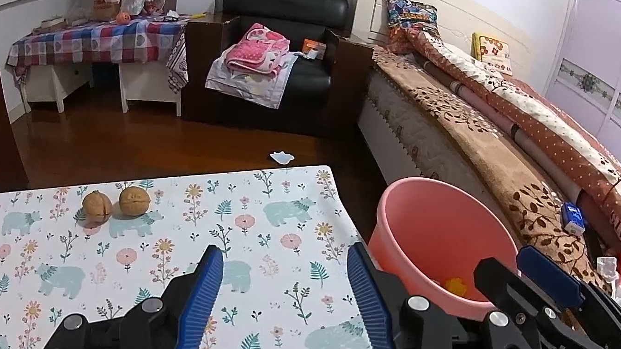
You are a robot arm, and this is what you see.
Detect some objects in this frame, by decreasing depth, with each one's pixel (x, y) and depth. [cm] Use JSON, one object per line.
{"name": "colorful patterned pillow", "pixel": [494, 52], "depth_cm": 158.2}
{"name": "pink folded blanket", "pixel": [261, 50], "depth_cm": 125.5}
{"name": "plaid tablecloth", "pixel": [144, 40], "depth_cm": 117.4}
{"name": "pink plastic bucket", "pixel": [428, 233], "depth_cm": 41.7}
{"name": "yellow object", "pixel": [456, 286], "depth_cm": 37.9}
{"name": "yellow object", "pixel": [133, 201], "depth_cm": 28.1}
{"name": "yellow object", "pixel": [97, 207], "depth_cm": 25.9}

